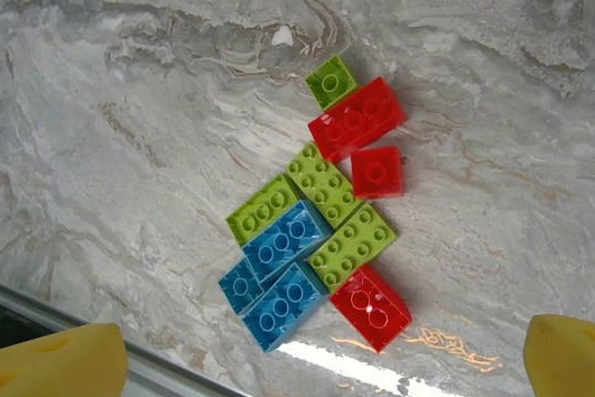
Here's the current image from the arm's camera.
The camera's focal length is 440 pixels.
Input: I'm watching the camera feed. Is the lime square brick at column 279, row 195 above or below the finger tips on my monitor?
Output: The lime square brick at column 279, row 195 appears above the finger tips in the picture.
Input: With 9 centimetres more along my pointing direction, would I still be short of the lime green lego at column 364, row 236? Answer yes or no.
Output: Yes.
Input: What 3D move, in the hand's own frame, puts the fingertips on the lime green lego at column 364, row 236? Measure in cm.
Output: You'd move 3.1 centimetres right, 9.8 centimetres down and 19.0 centimetres forward.
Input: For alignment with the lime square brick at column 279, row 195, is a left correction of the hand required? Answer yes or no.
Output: Yes.
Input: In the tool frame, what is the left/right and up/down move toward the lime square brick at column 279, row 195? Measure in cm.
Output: You'd move 3.2 centimetres left and 9.0 centimetres down.
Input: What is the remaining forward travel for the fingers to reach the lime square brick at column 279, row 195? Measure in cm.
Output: 23.4 centimetres along the approach axis.
